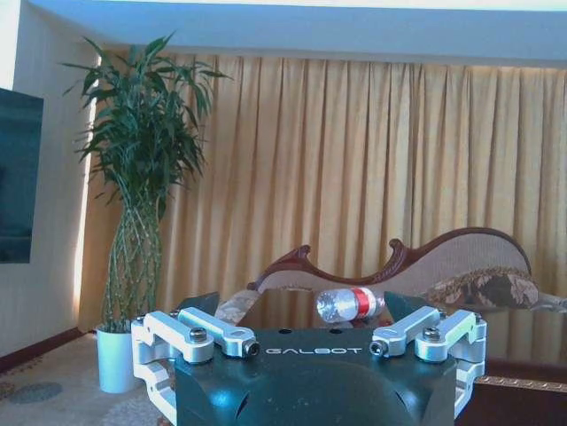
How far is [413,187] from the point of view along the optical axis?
2641 millimetres

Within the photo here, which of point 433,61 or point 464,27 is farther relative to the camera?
point 433,61

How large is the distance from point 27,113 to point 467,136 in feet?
9.54

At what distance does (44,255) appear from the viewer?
2.37 metres

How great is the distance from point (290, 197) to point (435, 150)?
116.6 centimetres

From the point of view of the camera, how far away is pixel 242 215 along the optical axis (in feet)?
8.89

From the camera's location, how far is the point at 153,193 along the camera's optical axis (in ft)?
6.79

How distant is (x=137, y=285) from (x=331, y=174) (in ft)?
5.12

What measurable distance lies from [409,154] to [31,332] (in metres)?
2.92

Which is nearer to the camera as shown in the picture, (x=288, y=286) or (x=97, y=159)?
(x=288, y=286)

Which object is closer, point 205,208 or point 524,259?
point 524,259

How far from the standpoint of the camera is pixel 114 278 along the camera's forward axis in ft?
6.60

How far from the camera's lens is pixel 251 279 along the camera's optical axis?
267.0cm

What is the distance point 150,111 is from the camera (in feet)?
6.40

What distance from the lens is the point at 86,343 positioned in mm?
2588

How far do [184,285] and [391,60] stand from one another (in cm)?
234.2

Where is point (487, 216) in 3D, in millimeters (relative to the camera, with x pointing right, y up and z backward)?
(1536, 11, -2627)

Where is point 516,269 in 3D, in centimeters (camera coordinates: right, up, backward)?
(121.8, -27.2, -181.6)

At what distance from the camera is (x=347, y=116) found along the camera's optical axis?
106.21 inches

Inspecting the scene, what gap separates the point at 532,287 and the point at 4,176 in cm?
280.8

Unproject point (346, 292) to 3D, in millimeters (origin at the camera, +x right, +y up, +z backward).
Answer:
(123, -149, -693)
